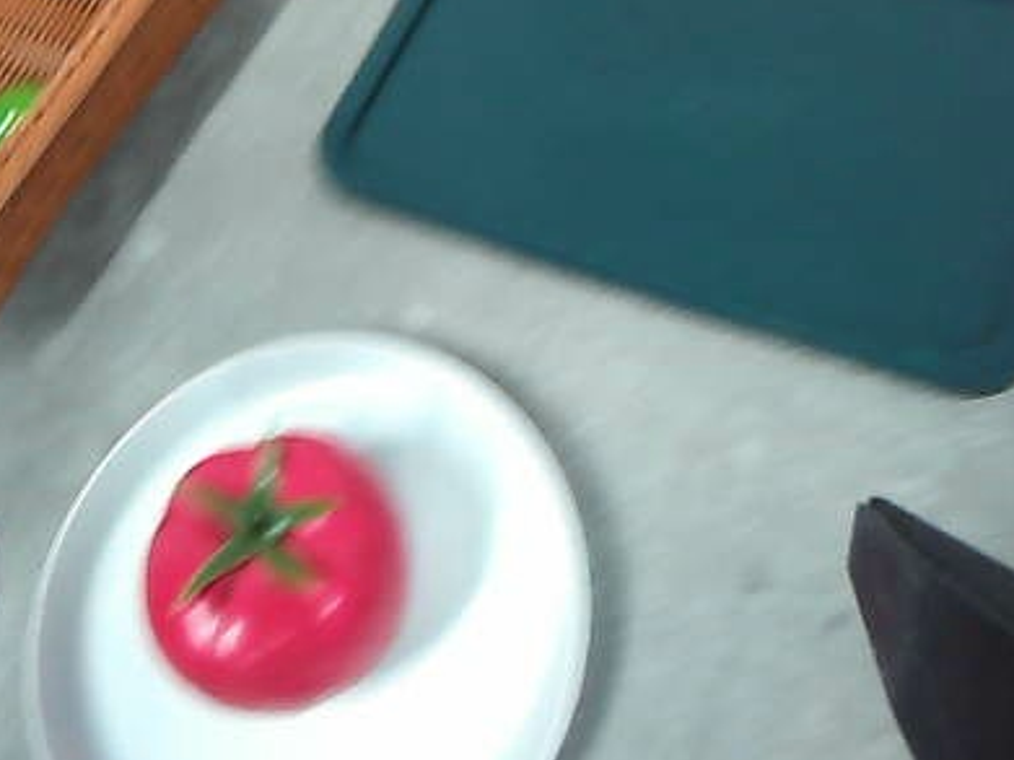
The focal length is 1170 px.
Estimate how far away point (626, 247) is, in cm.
40.7
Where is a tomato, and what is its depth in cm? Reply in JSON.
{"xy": [276, 561], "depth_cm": 32.6}
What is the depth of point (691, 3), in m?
0.449
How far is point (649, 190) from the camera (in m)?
0.415
